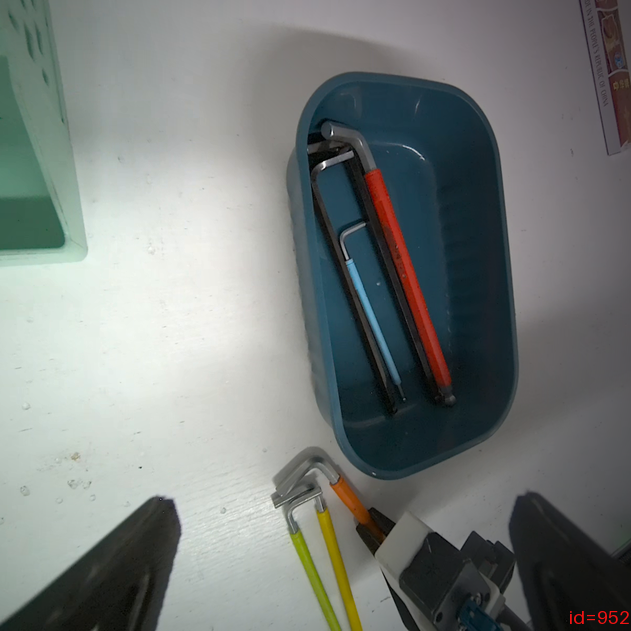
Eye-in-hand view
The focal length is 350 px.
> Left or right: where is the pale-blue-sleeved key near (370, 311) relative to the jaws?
It's right for the pale-blue-sleeved key near (370, 311).
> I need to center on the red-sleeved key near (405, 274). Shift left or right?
I'd say right.
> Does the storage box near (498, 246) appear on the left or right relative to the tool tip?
Should be right.
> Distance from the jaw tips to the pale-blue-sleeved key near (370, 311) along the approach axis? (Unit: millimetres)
198 millimeters ahead.
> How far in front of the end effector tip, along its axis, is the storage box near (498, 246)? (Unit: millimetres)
I'd say 215 millimeters.
